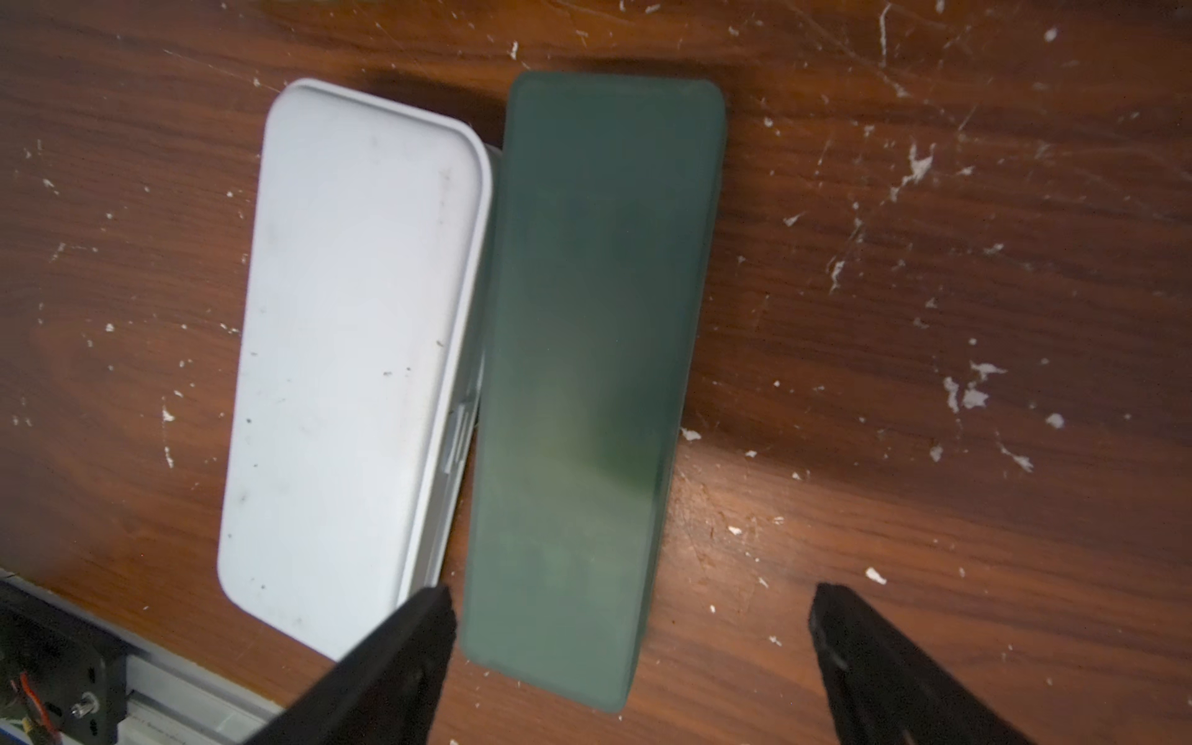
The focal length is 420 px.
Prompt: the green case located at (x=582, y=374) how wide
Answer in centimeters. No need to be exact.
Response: About 7 cm.

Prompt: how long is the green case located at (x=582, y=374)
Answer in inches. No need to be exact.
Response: About 8 in.

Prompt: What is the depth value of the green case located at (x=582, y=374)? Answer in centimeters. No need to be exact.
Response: About 14 cm.

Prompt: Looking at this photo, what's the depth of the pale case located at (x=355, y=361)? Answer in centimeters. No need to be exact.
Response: About 15 cm.

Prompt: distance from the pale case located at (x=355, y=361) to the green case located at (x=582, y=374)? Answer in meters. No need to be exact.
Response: About 0.09 m.

